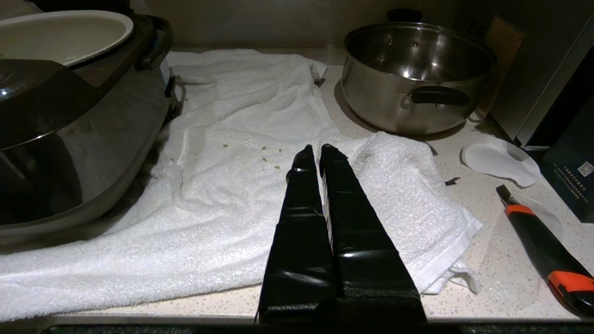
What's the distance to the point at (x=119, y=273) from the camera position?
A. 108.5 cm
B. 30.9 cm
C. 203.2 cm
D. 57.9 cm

B.

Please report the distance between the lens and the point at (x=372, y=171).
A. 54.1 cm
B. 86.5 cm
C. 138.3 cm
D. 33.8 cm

D.

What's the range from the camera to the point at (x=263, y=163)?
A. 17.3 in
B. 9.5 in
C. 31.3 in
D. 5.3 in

A.

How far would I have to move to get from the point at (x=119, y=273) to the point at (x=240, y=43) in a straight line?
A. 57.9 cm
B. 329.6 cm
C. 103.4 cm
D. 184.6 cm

A.

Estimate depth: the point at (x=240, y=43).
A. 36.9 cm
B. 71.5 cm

B.

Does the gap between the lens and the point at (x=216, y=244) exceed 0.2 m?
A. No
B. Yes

B.

